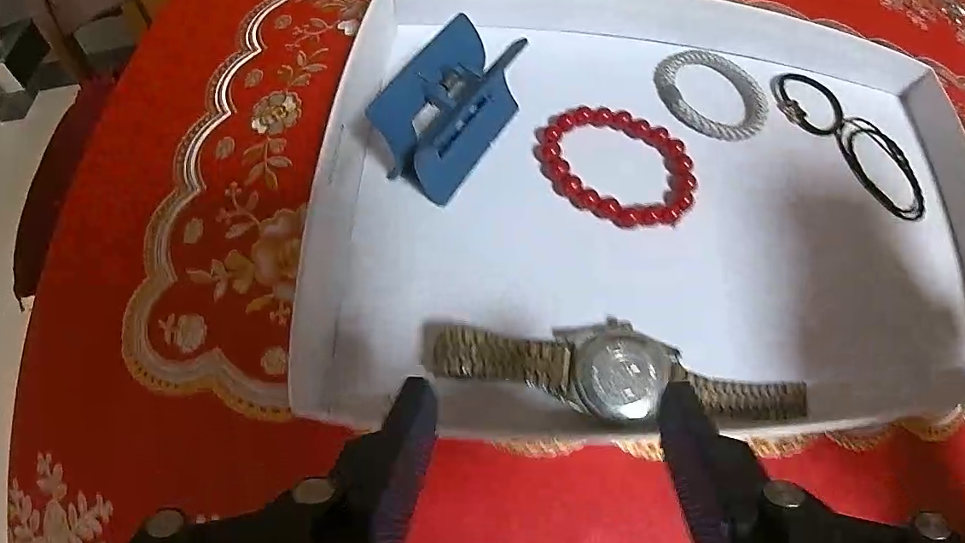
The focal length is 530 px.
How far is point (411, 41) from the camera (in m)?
0.248
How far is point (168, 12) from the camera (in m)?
0.251
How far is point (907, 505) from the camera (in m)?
0.186
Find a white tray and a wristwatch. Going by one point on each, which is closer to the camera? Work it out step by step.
White tray: at (787, 275), depth ≈ 22.0 cm
Wristwatch: at (611, 371), depth ≈ 18.5 cm
Compare the depths: 18.5 < 22.0
Closer: wristwatch
